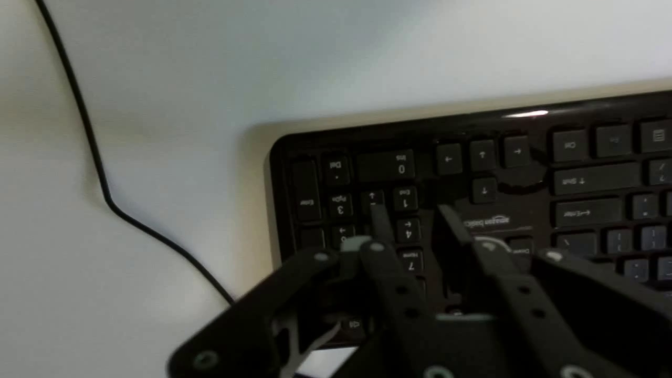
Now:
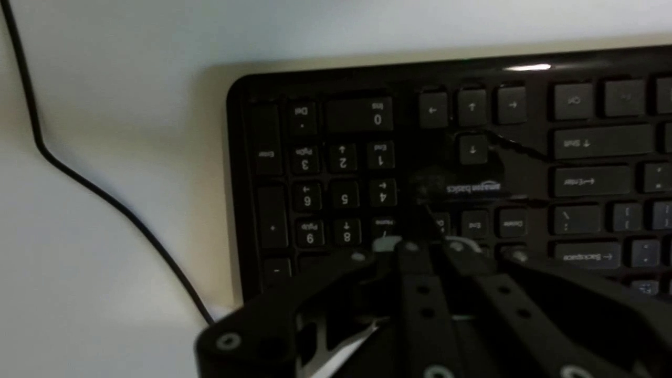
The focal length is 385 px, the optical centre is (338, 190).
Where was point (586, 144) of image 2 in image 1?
[581, 181]
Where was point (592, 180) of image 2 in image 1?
[588, 212]
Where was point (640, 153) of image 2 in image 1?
[629, 186]
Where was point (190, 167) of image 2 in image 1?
[238, 212]
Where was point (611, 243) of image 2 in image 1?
[606, 264]
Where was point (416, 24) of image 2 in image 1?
[430, 83]
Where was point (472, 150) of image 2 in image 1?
[484, 191]
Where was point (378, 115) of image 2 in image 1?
[401, 166]
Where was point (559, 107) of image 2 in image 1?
[558, 151]
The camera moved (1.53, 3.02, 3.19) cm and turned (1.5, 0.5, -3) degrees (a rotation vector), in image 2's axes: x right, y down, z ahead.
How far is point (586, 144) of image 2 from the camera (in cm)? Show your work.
Same point in image 1: (581, 181)
Lens distortion: small
Corrected for the turn = (581, 181) rotated by (-1.5, -0.5, 3) degrees = (576, 204)
Parallax in y = 204 − 144 = 60 px
Pixels from centre = 204 − 190 = 14 px
Depth = (focal length × move down − pixels from centre × move ahead) / parallax = (385 × 3.02 − 14 × 3.19) / 60 = (1162.7 − 44.66) / 60 = 1118.04 / 60 = 18.6 cm
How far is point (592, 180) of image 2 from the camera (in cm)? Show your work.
Same point in image 1: (588, 212)
Lens distortion: small
Corrected for the turn = (588, 212) rotated by (-1.5, -0.5, 3) degrees = (582, 235)
Parallax in y = 235 − 180 = 55 px
Pixels from centre = 235 − 190 = 45 px
Depth = (focal length × move down − pixels from centre × move ahead) / parallax = (385 × 3.02 − 45 × 3.19) / 55 = (1162.7 − 143.55) / 55 = 1019.15 / 55 = 18.5 cm
